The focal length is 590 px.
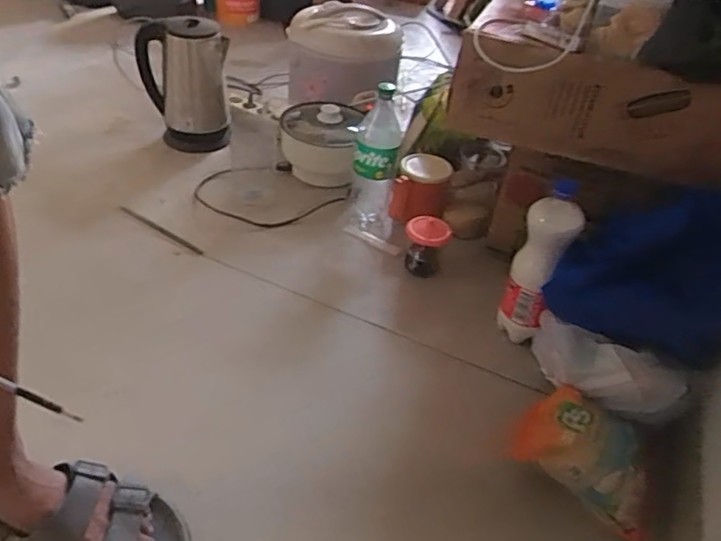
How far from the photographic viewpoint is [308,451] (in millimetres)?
833

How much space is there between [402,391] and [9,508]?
50.3 cm

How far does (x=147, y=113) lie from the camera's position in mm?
1749

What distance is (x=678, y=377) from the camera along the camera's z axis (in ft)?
2.469

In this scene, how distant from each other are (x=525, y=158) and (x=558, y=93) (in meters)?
0.113

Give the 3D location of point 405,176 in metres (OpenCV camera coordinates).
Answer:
(0.084, -0.177, 1.110)

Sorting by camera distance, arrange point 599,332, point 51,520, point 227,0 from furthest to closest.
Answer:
point 227,0
point 599,332
point 51,520

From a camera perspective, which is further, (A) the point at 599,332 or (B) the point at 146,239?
(B) the point at 146,239

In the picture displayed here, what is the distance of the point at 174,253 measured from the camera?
41.19 inches

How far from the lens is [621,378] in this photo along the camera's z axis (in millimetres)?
727

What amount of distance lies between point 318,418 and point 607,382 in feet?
1.293

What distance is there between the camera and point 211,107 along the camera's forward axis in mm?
1259

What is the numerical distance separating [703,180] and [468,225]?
20.15 inches

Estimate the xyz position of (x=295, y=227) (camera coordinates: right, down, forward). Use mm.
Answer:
(-127, -84, 1141)

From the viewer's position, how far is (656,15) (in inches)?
30.08

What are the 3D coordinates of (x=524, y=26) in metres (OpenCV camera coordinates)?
(0.238, -0.356, 0.868)

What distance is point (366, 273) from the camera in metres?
1.057

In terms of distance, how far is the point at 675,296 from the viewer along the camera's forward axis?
0.817m

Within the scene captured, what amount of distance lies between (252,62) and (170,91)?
2.373 ft

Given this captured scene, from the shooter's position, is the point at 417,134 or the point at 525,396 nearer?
the point at 525,396

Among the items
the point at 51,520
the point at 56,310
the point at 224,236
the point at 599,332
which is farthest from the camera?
the point at 224,236

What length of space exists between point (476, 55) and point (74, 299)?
2.511 ft

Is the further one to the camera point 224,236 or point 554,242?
point 224,236
